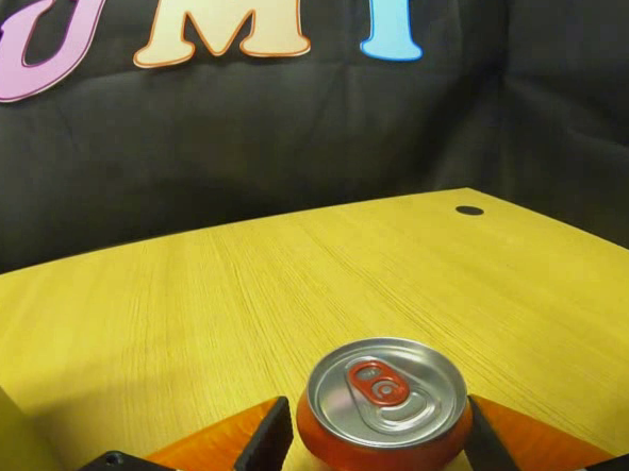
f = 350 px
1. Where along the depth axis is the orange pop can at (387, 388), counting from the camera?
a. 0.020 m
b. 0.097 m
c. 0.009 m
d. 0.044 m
b.
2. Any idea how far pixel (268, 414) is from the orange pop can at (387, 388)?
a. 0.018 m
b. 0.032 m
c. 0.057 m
c.
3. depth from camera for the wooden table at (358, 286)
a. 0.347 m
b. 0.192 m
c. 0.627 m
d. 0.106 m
a.
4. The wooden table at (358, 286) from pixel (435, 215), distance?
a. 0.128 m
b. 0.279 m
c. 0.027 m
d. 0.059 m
b.
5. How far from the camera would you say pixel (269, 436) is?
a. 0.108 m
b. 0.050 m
a.
